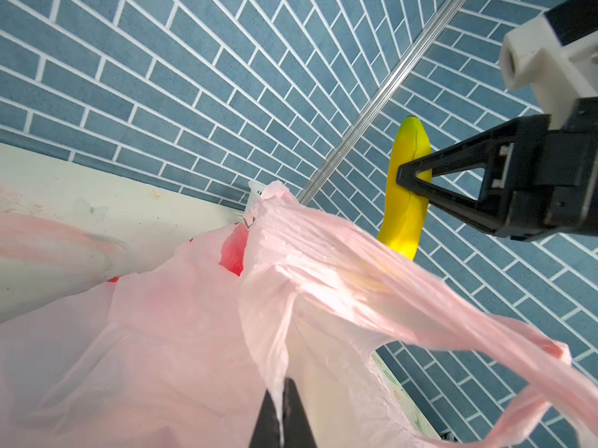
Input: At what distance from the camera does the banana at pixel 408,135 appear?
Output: 22.0 centimeters
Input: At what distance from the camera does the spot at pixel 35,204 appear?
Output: 30.9 centimeters
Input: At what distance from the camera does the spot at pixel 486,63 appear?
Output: 67.9 centimeters
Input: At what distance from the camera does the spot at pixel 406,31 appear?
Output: 71.9 centimeters
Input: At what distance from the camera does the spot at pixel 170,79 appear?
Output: 45.4 centimeters
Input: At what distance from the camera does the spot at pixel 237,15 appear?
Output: 46.1 centimeters
